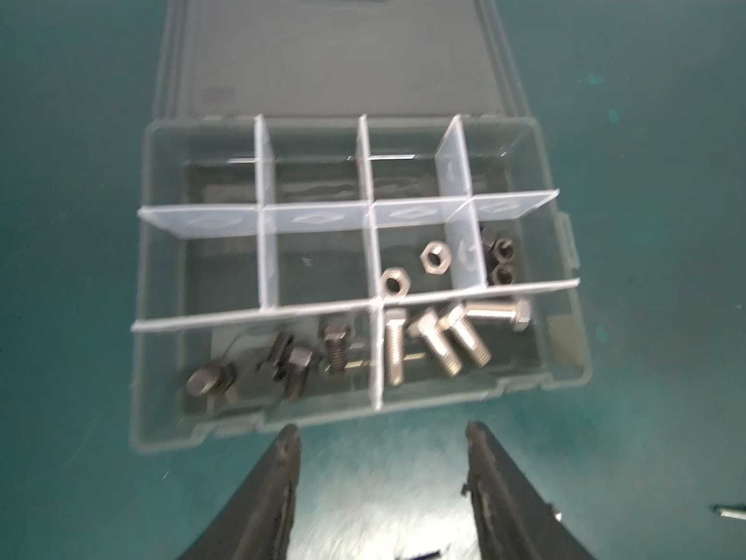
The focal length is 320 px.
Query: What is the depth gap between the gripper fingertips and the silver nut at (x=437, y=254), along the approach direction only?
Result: 19 centimeters.
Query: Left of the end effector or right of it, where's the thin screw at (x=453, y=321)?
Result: Right.
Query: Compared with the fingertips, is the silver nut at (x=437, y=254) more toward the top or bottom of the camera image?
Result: Top.
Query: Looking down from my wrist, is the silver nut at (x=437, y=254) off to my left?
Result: No.
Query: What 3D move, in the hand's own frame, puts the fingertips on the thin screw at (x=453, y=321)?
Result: Right by 6 centimeters, down by 6 centimeters, forward by 14 centimeters.
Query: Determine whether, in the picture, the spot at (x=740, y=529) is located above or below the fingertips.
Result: Below.
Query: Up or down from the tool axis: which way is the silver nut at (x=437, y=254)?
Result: Down.
